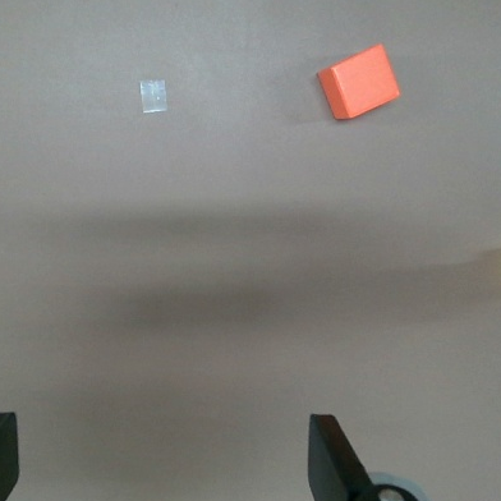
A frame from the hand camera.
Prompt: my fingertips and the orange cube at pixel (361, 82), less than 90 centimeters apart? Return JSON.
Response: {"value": true}

